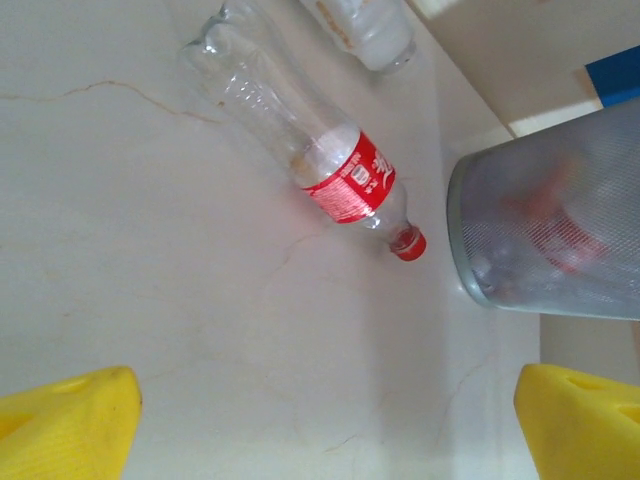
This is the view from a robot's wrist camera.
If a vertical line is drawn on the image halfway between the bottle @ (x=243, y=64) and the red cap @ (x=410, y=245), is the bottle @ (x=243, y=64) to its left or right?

left

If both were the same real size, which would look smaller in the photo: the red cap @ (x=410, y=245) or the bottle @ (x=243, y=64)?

the red cap

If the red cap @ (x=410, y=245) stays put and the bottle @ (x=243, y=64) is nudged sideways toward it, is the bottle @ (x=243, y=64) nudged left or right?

right

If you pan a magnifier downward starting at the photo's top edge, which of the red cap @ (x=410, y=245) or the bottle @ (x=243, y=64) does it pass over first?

the bottle

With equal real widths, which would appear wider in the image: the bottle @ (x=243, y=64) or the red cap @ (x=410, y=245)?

the bottle

